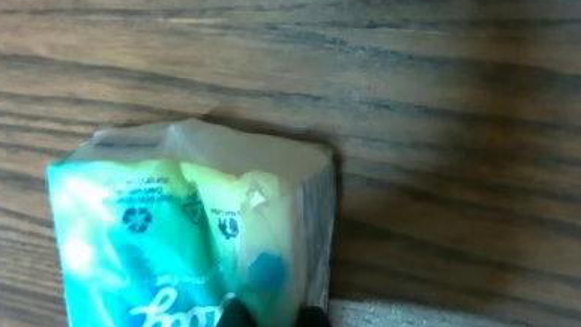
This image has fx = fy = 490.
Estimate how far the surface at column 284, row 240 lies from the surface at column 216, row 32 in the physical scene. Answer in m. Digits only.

0.044

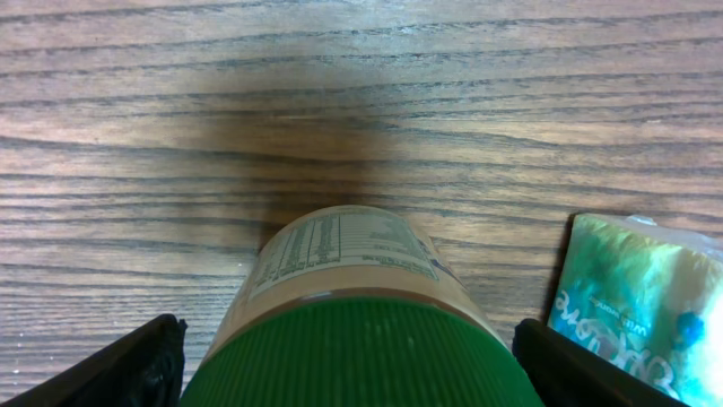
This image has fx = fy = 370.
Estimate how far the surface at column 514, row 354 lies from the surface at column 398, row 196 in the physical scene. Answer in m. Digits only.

0.056

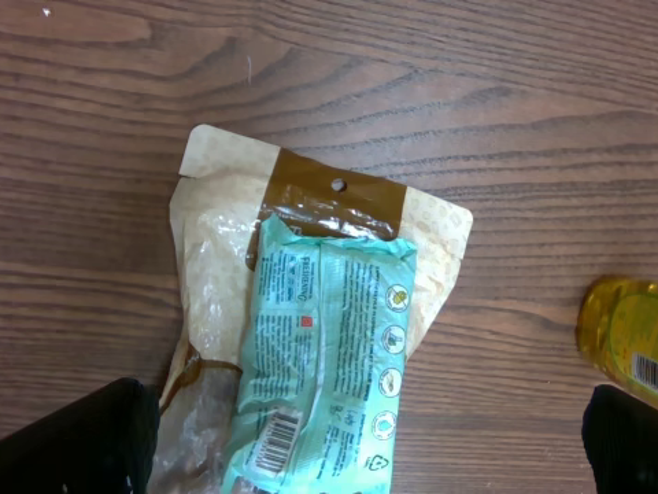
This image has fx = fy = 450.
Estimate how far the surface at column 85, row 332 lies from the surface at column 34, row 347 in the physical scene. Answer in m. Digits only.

0.025

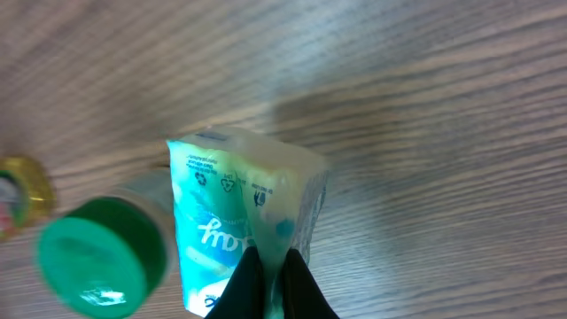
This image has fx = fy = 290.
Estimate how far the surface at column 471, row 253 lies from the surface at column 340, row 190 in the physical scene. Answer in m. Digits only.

0.101

